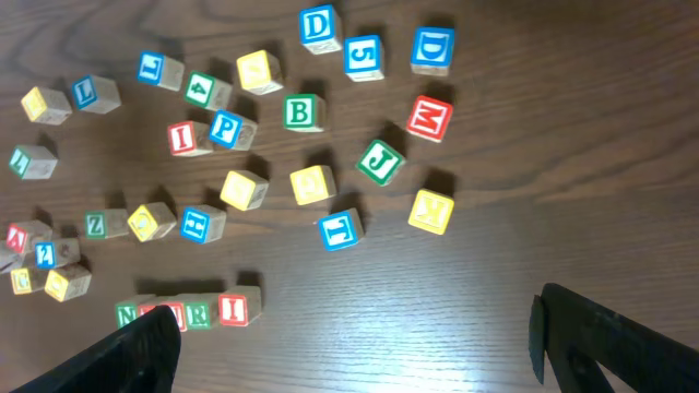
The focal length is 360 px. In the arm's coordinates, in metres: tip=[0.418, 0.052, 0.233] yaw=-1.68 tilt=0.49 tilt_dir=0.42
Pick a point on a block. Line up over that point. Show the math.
Block: at (433, 207)
Going straight down, the gripper lands at: (416, 230)
Offset right in the image ≈ 0.016 m
Offset up in the image ≈ 0.023 m
Image right, in the arm's axes = (cos(yaw), sin(yaw)) = (cos(-1.68), sin(-1.68)) = (-0.109, -0.994)
Image up, in the arm's axes = (-sin(yaw), cos(yaw)) = (0.994, -0.109)
Move = offset right × image right + offset up × image up = 0.016 × (-0.109, -0.994) + 0.023 × (0.994, -0.109) = (0.021, -0.018) m
Target = tip + move = (0.418, 0.052) + (0.021, -0.018) = (0.439, 0.034) m
Length of the move = √(0.021² + (-0.018)²) = 0.028 m
Lined up to begin with (within 0.02 m)? 0.028 ≥ 0.02, so no
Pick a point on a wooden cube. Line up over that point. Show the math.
Wooden cube: at (246, 187)
Going straight down, the gripper lands at: (416, 230)
Offset right in the image ≈ -0.156 m
Offset up in the image ≈ 0.040 m
Image right, in the arm's axes = (cos(yaw), sin(yaw)) = (cos(-1.68), sin(-1.68)) = (-0.109, -0.994)
Image up, in the arm's axes = (-sin(yaw), cos(yaw)) = (0.994, -0.109)
Move = offset right × image right + offset up × image up = -0.156 × (-0.109, -0.994) + 0.040 × (0.994, -0.109) = (0.057, 0.151) m
Target = tip + move = (0.418, 0.052) + (0.057, 0.151) = (0.475, 0.203) m
Length of the move = √(0.057² + 0.151²) = 0.161 m
Lined up to begin with (within 0.02 m)? 0.161 ≥ 0.02, so no
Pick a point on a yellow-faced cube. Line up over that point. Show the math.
Yellow-faced cube: at (311, 179)
Going straight down, the gripper lands at: (416, 230)
Offset right in the image ≈ -0.090 m
Offset up in the image ≈ 0.047 m
Image right, in the arm's axes = (cos(yaw), sin(yaw)) = (cos(-1.68), sin(-1.68)) = (-0.109, -0.994)
Image up, in the arm's axes = (-sin(yaw), cos(yaw)) = (0.994, -0.109)
Move = offset right × image right + offset up × image up = -0.090 × (-0.109, -0.994) + 0.047 × (0.994, -0.109) = (0.057, 0.084) m
Target = tip + move = (0.418, 0.052) + (0.057, 0.084) = (0.475, 0.136) m
Length of the move = √(0.057² + 0.084²) = 0.102 m
Lined up to begin with (within 0.02 m)? 0.102 ≥ 0.02, so no
